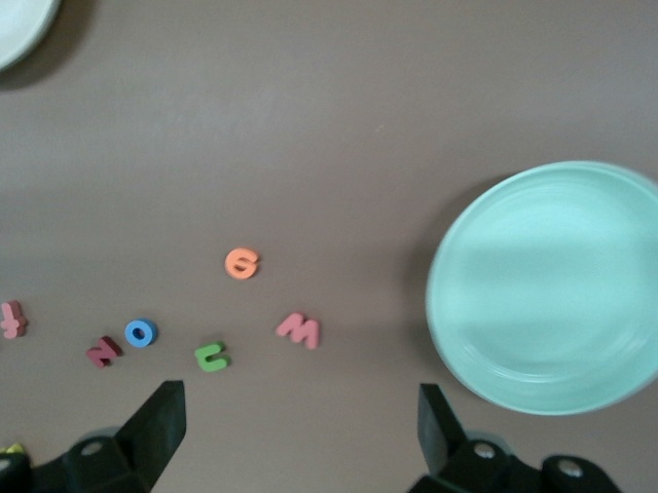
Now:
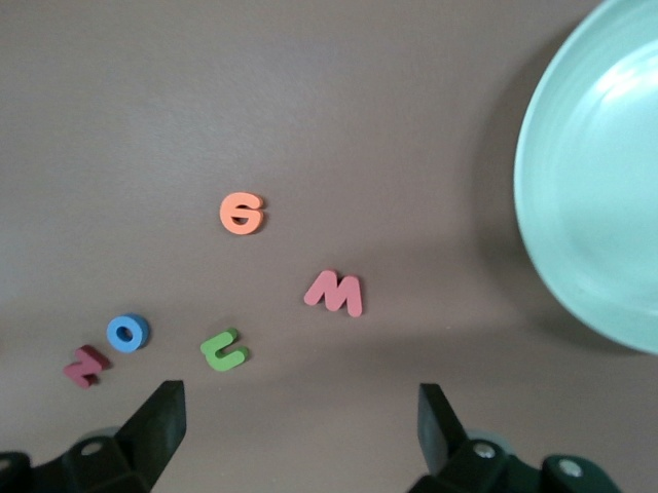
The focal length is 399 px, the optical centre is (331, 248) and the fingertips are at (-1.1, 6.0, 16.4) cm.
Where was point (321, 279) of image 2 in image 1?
[291, 318]
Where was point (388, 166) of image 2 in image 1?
[350, 248]
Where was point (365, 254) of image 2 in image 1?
[325, 306]
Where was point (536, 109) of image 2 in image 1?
[455, 232]
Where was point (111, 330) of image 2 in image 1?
[129, 329]
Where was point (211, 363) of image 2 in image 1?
[201, 364]
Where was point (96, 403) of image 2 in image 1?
[107, 380]
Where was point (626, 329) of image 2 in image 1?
[485, 383]
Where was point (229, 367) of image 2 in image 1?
[214, 369]
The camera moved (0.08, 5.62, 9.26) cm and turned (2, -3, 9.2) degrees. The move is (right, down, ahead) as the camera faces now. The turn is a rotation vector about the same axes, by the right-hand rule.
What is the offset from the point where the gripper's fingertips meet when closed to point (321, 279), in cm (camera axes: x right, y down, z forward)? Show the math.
Same point in image 1: (291, 318)
Lens distortion: small
Corrected for the turn = (291, 318) rotated by (-2, 3, -9.2) degrees = (325, 336)
Parallax in y = 336 - 279 = 57 px
Pixels from centre = 336 - 248 = 88 px
Depth = (focal length × move down - pixels from centre × move ahead) / parallax = (399 × 5.62 - 88 × 9.26) / 57 = (2242.38 - 814.88) / 57 = 1427.5 / 57 = 25.0 cm
Right of the camera = (x - centre x) × depth / focal length = (321 - 331) × 25.0 / 399 = -0.6 cm
Down from the camera = (y - centre y) × depth / focal length = (279 - 248) × 25.0 / 399 = 1.9 cm
Offset = (right, down, depth) - fingertips = (-0.6, 1.9, 25.0) - (-1.1, 6.0, 16.4) = (0.5, -4.1, 8.6) cm
Is that point where the fingertips would close? no
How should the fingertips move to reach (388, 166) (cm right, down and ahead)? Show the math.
Same point in image 1: (350, 248)
Lens distortion: small
Corrected for the turn = (350, 248) rotated by (-2, 3, -9.2) degrees = (372, 257)
Parallax in y = 257 - 166 = 91 px
Pixels from centre = 257 - 248 = 9 px
Depth = (focal length × move down - pixels from centre × move ahead) / parallax = (399 × 5.62 - 9 × 9.26) / 91 = (2242.38 - 83.34) / 91 = 2159.04 / 91 = 23.7 cm
Right of the camera = (x - centre x) × depth / focal length = (388 - 331) × 23.7 / 399 = 3.4 cm
Down from the camera = (y - centre y) × depth / focal length = (166 - 248) × 23.7 / 399 = -4.9 cm
Offset = (right, down, depth) - fingertips = (3.4, -4.9, 23.7) - (-1.1, 6.0, 16.4) = (4.5, -10.9, 7.3) cm
Is that point where the fingertips would close? no
